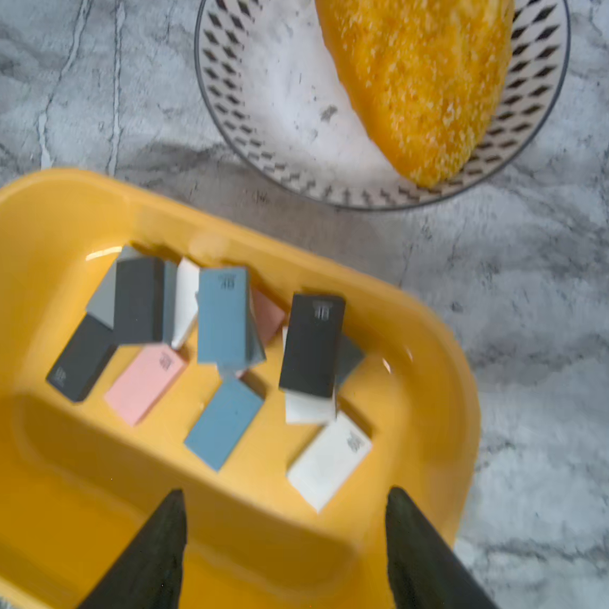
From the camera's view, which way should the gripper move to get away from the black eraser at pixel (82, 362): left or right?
Right

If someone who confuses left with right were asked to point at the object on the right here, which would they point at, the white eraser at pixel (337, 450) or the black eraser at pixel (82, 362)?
The black eraser

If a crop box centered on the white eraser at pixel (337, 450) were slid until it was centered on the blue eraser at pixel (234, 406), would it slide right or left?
Left

